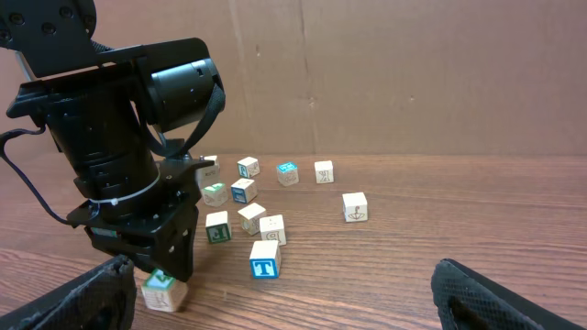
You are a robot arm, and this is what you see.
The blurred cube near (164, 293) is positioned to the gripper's left.
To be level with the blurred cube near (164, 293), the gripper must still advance 5.3 in.
